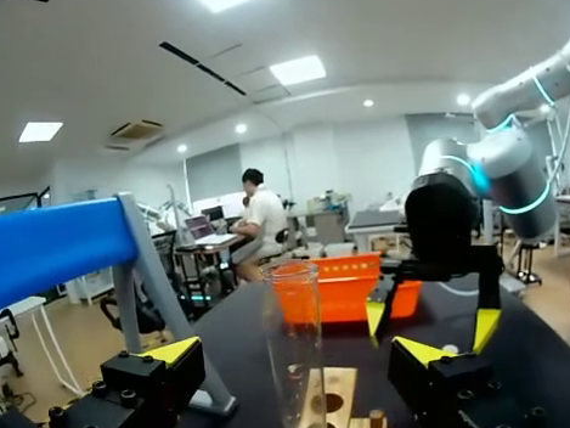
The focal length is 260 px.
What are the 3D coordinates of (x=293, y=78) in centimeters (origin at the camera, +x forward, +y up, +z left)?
(306.2, 178.9, -9.4)

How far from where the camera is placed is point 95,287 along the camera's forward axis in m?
3.33

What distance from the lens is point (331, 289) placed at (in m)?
0.42

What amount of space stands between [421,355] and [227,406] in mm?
263

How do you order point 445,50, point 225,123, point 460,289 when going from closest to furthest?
point 460,289 → point 445,50 → point 225,123

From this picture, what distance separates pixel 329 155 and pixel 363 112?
1.12 m

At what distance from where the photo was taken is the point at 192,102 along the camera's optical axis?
3268 millimetres

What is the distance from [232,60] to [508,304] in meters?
2.96

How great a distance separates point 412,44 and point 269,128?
10.801 feet

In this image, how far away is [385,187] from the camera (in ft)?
16.11

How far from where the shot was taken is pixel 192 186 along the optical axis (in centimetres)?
607.7

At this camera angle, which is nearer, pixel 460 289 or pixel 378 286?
pixel 378 286

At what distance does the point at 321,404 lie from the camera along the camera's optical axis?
0.08 meters

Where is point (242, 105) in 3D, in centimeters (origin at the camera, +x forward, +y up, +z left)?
(379.3, 172.9, 67.1)

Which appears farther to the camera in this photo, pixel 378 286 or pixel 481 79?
pixel 481 79

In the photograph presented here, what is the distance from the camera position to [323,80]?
330.1cm

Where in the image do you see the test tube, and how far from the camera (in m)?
[297,370], 0.078 m

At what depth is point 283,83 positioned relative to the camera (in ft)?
10.42
